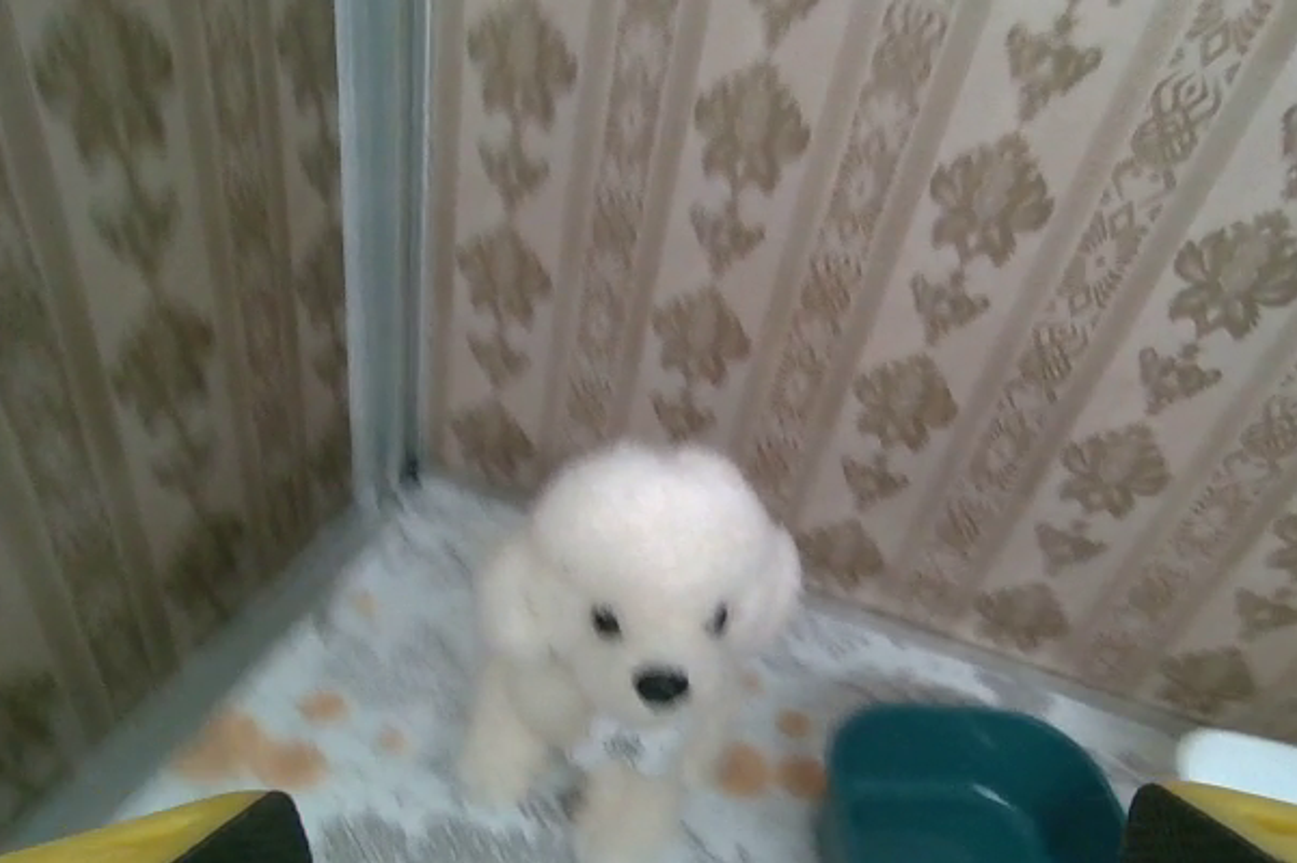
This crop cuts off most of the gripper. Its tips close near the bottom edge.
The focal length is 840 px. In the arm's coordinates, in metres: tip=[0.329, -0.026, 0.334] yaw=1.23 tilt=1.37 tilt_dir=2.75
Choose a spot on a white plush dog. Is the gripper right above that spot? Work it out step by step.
White plush dog: at (635, 605)
Spot straight below the gripper: below the image
Gap right in the image ≈ 0.008 m
Gap up in the image ≈ 0.189 m
Image right, in the arm's axes = (cos(yaw), sin(yaw)) = (cos(1.23), sin(1.23)) = (0.334, 0.942)
Image up, in the arm's axes = (-sin(yaw), cos(yaw)) = (-0.942, 0.334)
Move = gap right × image right + gap up × image up = 0.008 × (0.334, 0.942) + 0.189 × (-0.942, 0.334) = (-0.175, 0.071) m
New position = tip + move = (0.329, -0.026) + (-0.175, 0.071) = (0.154, 0.045) m
Distance to move = √((-0.175)² + 0.071²) = 0.189 m
Lined up (within 0.02 m)? 0.189 ≥ 0.02, so no
